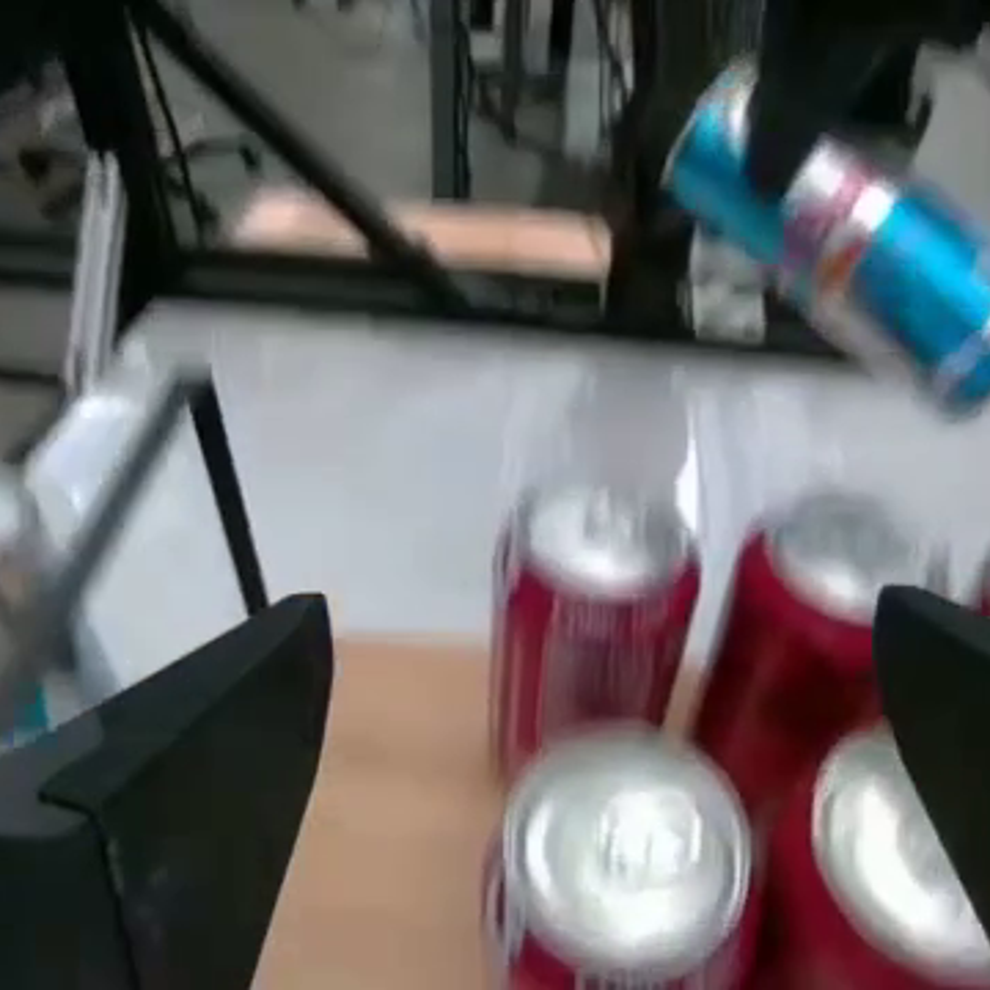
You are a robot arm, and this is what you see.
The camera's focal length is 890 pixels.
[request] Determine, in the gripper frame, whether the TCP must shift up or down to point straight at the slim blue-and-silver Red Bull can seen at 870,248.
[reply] up
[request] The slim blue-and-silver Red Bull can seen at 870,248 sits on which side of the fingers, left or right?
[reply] right
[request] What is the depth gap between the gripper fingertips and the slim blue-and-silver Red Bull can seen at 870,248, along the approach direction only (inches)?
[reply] approximately 7.9 in
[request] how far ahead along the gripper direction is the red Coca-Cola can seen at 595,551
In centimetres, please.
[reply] approximately 14.4 cm
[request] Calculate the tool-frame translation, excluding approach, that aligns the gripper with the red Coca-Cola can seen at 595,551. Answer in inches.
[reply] 0.4 in right and 2.0 in down
